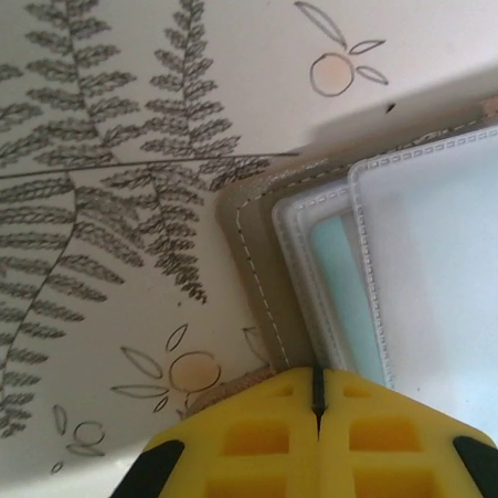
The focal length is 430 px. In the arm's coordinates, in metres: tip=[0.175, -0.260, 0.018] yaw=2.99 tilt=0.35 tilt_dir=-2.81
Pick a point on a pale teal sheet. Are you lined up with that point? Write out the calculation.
Pale teal sheet: at (339, 277)
Spot straight below the gripper: (308, 374)
Offset right in the picture ≈ 0.004 m
Offset up in the picture ≈ 0.027 m
Picture right, in the arm's axes = (cos(yaw), sin(yaw)) = (cos(2.99), sin(2.99)) = (-0.989, 0.151)
Picture up, in the arm's axes = (-sin(yaw), cos(yaw)) = (-0.151, -0.989)
Move = offset right × picture right + offset up × picture up = 0.004 × (-0.989, 0.151) + 0.027 × (-0.151, -0.989) = (-0.008, -0.026) m
New position = tip + move = (0.175, -0.260) + (-0.008, -0.026) = (0.167, -0.286) m
Distance to move = √((-0.008)² + (-0.026)²) = 0.027 m
Lined up (within 0.02 m)? 0.027 ≥ 0.02, so no
